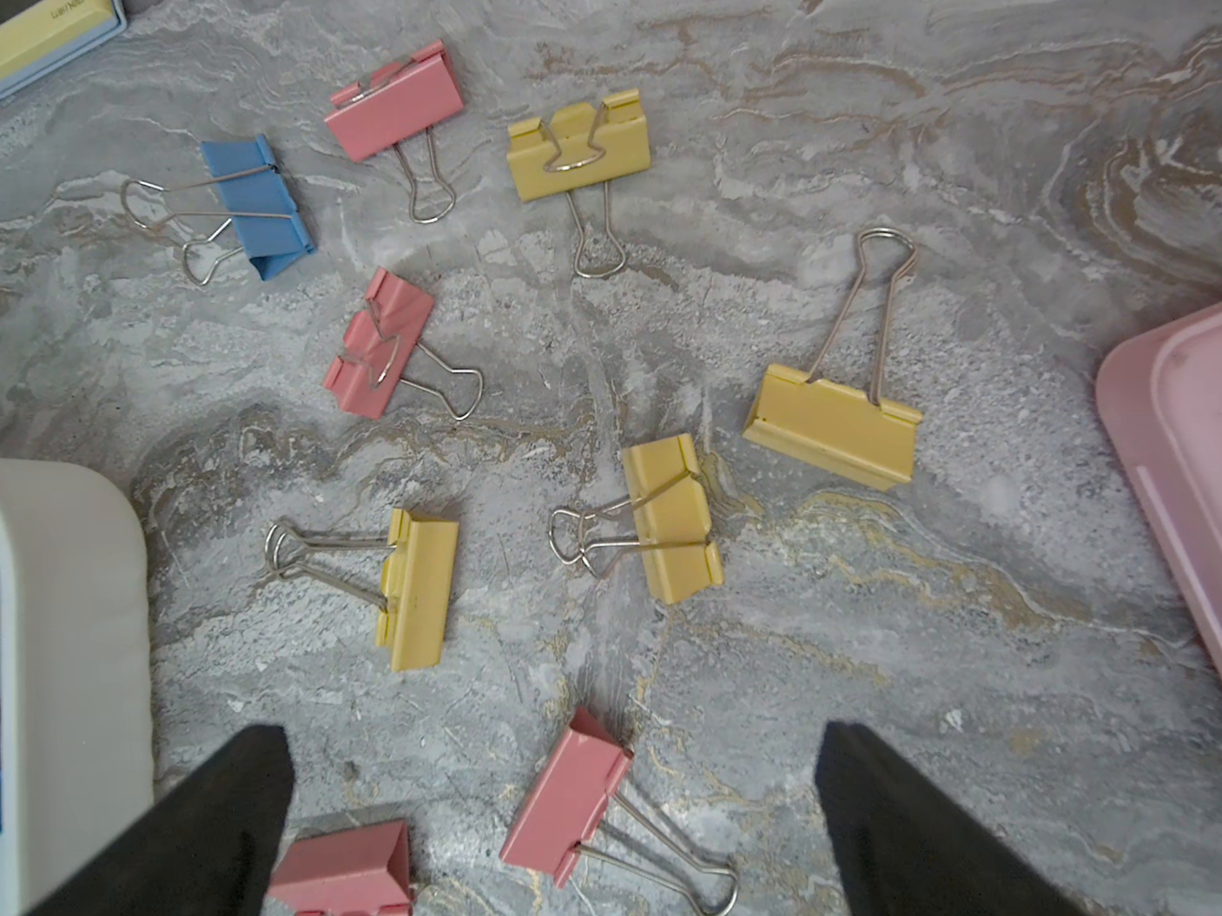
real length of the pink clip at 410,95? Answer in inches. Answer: around 2.0 in
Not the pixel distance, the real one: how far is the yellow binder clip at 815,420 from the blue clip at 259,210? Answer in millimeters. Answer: Somewhere around 225 mm.
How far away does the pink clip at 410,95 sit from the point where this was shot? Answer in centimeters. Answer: 22.3 cm, roughly.
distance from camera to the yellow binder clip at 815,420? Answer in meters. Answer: About 0.195 m from the camera.
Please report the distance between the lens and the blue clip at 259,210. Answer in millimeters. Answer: Maybe 235 mm.
